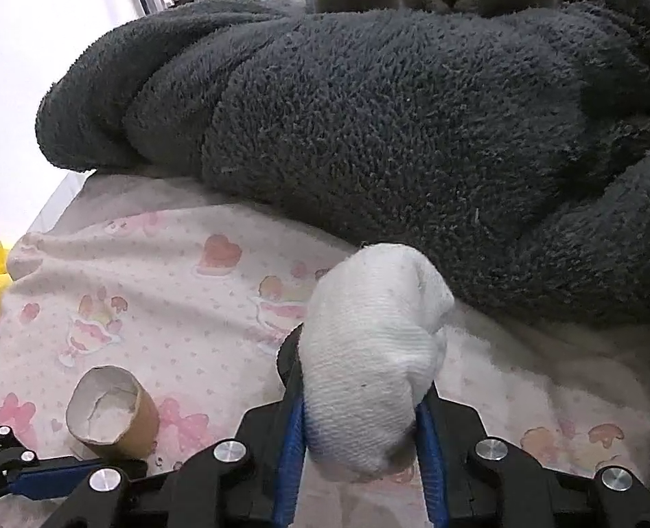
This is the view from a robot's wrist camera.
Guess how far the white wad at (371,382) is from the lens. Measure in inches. 3.6 inches
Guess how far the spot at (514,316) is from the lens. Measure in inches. 7.3 inches
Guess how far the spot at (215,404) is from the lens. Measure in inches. 7.5 inches
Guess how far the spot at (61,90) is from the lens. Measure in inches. 12.7 inches
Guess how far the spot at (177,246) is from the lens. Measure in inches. 10.9 inches
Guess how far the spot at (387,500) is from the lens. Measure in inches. 5.5 inches
